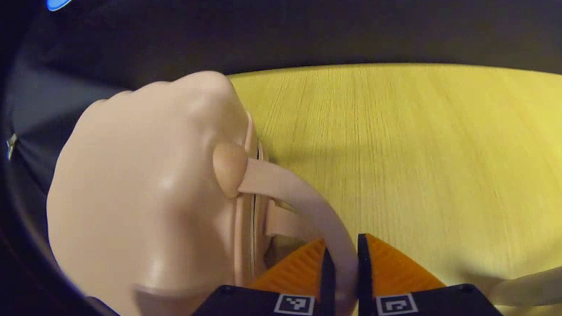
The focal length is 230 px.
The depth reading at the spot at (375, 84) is 28.8 centimeters.
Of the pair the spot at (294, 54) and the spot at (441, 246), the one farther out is the spot at (294, 54).
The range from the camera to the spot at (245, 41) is 30.4 centimeters.
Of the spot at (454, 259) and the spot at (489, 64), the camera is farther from the spot at (489, 64).
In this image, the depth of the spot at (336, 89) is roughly 30.0 centimeters.
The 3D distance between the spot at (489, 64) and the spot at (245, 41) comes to 41.6 centimeters.
